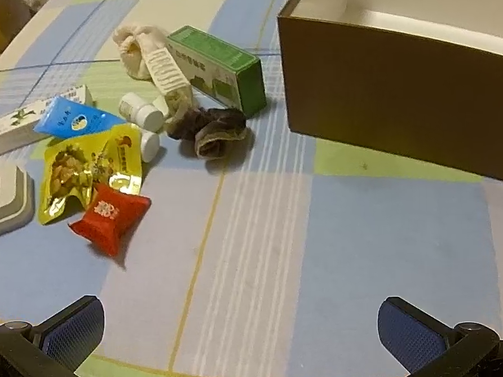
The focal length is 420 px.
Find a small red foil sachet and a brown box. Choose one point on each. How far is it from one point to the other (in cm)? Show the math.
Small red foil sachet: at (111, 212), depth: about 31.7 cm
Brown box: at (490, 62), depth: about 23.5 cm
Gap in the image plane: about 28.4 cm
Depth gap = 31.7 - 23.5 = 8.2 cm
Total distance = sqrt(gap in the image plane^2 + depth gap^2) = sqrt(28.4^2 + 8.2^2) = 29.6 cm
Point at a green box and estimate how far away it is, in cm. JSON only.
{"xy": [218, 67], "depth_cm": 36.8}
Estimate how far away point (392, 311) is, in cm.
11.7
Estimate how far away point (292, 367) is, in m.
0.251
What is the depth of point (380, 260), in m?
0.287
